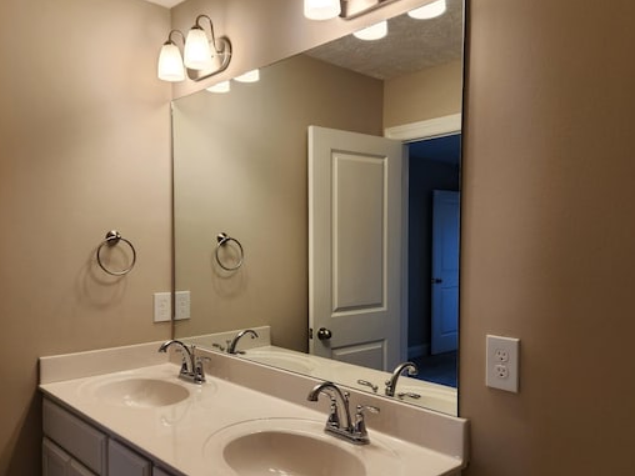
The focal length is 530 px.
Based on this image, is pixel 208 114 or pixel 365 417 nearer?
pixel 365 417

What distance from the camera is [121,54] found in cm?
206

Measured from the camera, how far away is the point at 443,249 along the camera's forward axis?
1.32 metres

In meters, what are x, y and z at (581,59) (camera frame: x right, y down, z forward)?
(0.53, -0.36, 1.08)

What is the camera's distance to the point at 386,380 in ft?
4.74

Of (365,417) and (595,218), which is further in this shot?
(365,417)

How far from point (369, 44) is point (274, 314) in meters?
0.94

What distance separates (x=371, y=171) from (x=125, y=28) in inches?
47.8

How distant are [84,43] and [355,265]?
1.31 meters

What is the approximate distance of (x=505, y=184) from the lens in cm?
120

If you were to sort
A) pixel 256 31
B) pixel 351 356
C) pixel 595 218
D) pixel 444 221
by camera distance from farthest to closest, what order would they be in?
pixel 256 31 > pixel 351 356 > pixel 444 221 > pixel 595 218

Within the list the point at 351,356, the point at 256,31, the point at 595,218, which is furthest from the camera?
the point at 256,31

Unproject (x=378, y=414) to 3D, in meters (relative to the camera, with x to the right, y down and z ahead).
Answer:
(0.16, 0.47, 1.40)

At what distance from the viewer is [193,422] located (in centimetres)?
148

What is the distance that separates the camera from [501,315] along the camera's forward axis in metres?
1.20

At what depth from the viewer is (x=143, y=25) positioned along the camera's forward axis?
212 cm

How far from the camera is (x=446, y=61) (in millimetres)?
1315

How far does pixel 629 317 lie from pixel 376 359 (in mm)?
670

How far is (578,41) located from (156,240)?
1631mm

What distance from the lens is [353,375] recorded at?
1.54 meters

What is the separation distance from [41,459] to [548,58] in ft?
6.61

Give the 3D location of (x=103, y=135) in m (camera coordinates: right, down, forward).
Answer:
(-0.81, -0.38, 2.00)
